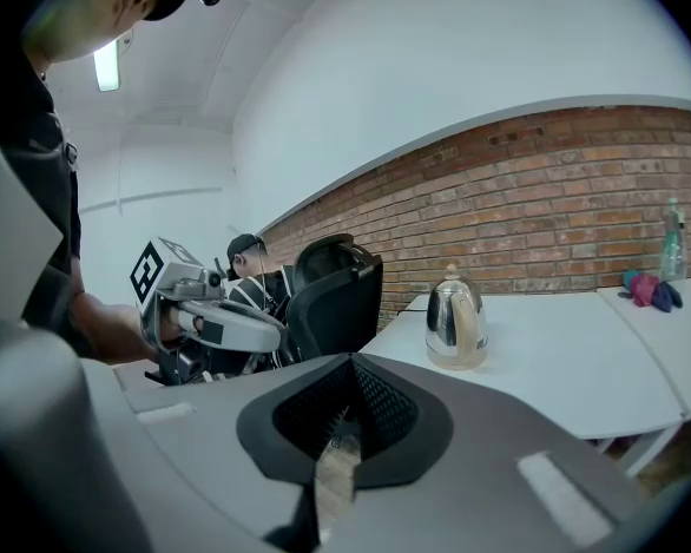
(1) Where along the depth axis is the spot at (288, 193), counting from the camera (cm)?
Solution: Estimated at 126.7 cm.
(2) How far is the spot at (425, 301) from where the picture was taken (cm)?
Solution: Approximately 78.6 cm.
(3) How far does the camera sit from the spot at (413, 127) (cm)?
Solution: Maybe 55.3 cm.
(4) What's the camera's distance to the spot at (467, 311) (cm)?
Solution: I'd say 33.1 cm.
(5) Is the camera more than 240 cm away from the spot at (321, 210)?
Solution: No
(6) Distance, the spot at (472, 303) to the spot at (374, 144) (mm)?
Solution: Around 768 mm.
